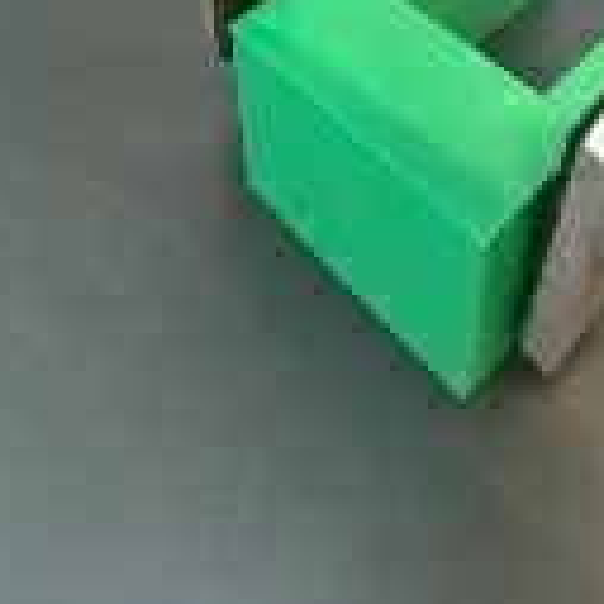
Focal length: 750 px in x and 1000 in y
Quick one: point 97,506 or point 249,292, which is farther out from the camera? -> Point 249,292 is further away.
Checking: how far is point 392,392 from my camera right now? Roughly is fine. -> The camera is 133 mm from point 392,392.
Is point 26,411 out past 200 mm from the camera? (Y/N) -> N
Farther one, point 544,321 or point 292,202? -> Point 292,202 is the farther one.
